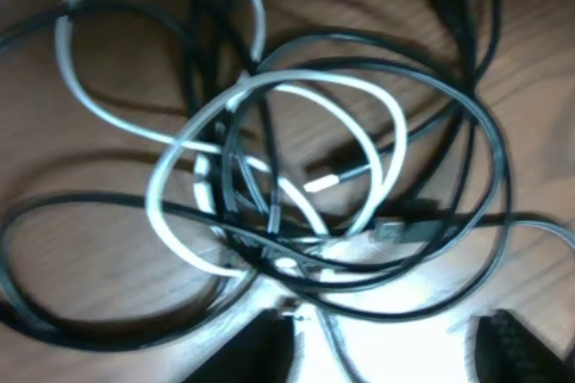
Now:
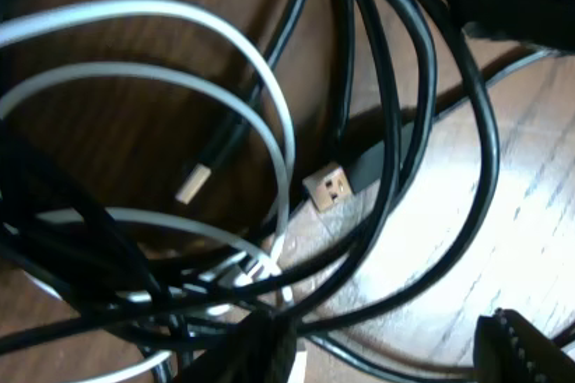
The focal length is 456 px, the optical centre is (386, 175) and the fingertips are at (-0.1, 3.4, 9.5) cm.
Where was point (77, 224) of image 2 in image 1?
[262, 173]
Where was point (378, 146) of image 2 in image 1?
[433, 222]
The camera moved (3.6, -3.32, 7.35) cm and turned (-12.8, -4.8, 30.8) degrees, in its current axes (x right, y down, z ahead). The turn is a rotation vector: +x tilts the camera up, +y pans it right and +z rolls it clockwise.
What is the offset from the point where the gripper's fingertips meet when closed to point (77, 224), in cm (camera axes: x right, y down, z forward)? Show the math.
Same point in image 1: (262, 173)
Lens distortion: small
Corrected for the turn = (262, 173) rotated by (12.8, 4.8, -30.8) degrees = (289, 129)
Parallax in x = 289 - 77 = 212 px
Pixels from centre = 289 - 386 = -97 px
Depth = (focal length * move right - pixels from centre * move ahead) / parallax = (456 * 3.6 - (-97) * 7.35) / 212 = (1641.6 - (-712.95)) / 212 = 2354.55 / 212 = 11.1 cm
Right of the camera = (x - centre x) * depth / focal length = (77 - 386) * 11.1 / 456 = -7.5 cm
Down from the camera = (y - centre y) * depth / focal length = (224 - 175) * 11.1 / 456 = 1.2 cm
From the fingertips = (right, down, depth) - fingertips = (-7.5, 1.2, 11.1) - (-0.1, 3.4, 9.5) = (-7.4, -2.2, 1.6) cm
Between the fingers? no
